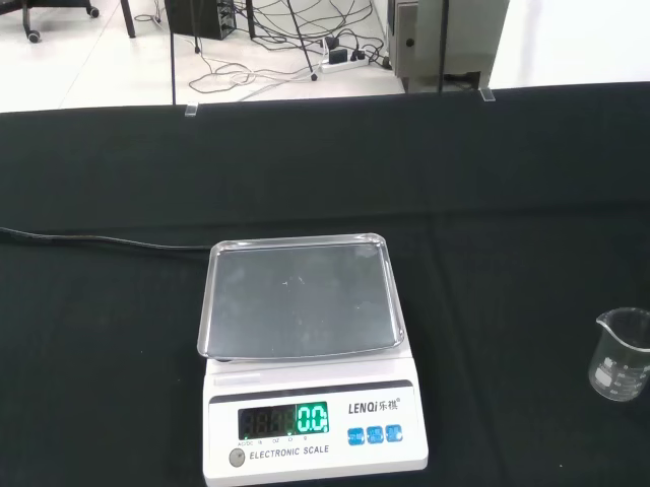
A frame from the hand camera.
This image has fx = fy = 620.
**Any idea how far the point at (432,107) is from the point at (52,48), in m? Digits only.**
2.58

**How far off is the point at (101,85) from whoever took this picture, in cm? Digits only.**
270

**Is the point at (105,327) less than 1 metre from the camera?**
yes

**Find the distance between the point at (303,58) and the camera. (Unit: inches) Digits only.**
114

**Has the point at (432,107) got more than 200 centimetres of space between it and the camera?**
no

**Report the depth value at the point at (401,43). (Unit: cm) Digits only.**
236

